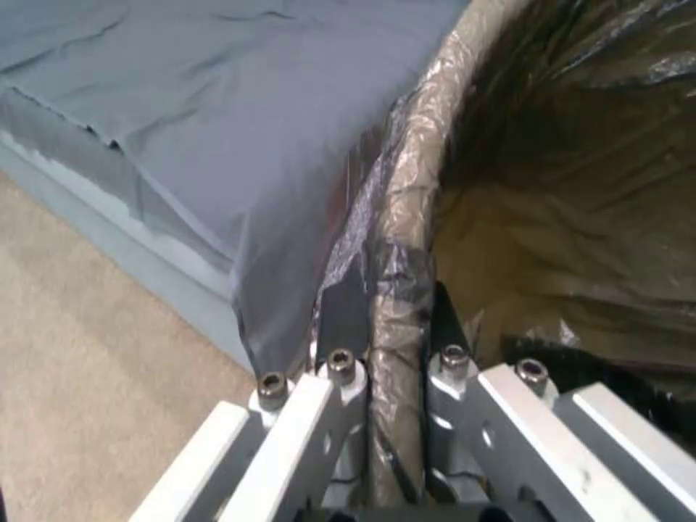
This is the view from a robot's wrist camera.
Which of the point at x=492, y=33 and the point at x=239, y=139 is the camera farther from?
The point at x=239, y=139.
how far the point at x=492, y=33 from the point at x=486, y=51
I'd say 0.6 centimeters.
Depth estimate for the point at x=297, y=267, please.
Its depth is about 41.5 centimeters.
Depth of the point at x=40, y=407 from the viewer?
It's roughly 56.9 centimeters from the lens.
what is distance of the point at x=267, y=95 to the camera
Estimated at 50.9 centimeters.
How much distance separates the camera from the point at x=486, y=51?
13.5 centimeters.
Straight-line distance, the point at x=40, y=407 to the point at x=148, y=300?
They're about 20.9 centimeters apart.
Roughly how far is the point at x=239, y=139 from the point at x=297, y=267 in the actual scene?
Roughly 14.2 centimeters.
